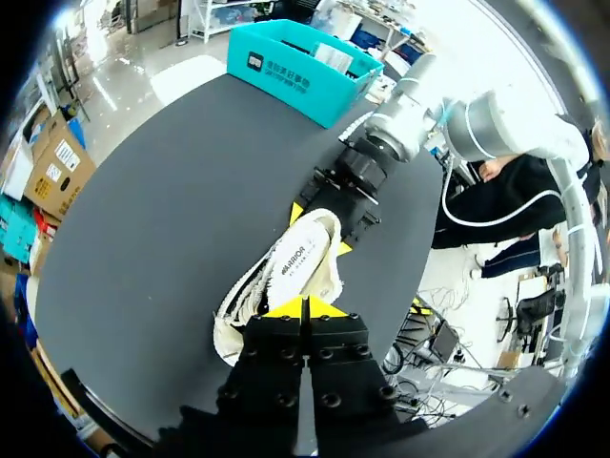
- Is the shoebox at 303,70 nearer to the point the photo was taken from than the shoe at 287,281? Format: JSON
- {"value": false}
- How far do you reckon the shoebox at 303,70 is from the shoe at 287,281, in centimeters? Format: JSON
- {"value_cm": 38.9}
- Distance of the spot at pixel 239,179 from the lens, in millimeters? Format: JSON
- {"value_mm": 325}
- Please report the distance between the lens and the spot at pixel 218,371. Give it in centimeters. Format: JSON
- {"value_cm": 22.0}
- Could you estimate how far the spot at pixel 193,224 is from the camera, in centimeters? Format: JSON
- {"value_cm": 28.0}
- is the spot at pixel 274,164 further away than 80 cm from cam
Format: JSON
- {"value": false}
